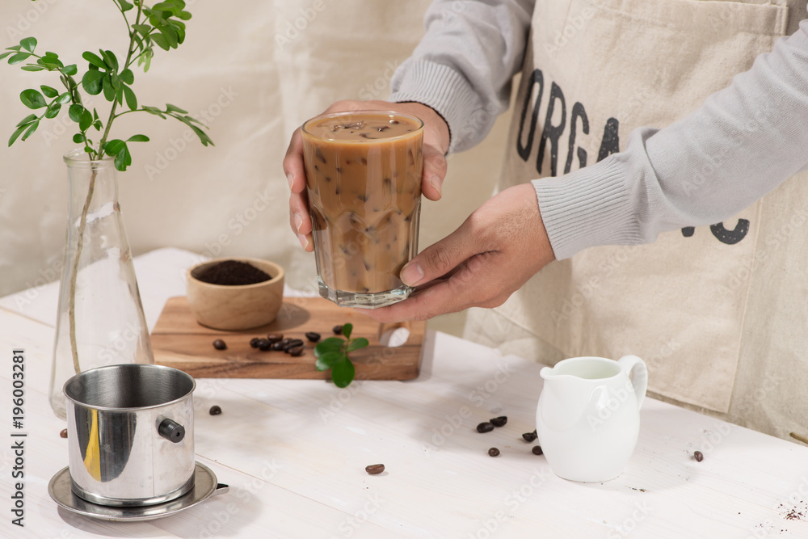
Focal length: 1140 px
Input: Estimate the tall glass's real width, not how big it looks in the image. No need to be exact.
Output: Probably around 3 inches.
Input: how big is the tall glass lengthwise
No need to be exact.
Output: around 5 inches
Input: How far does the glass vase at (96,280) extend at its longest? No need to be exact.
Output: 7 inches or so.
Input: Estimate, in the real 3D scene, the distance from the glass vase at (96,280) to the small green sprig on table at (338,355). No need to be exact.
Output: Just about 8 inches.
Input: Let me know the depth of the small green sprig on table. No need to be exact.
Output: It's roughly 37 inches from the lens.
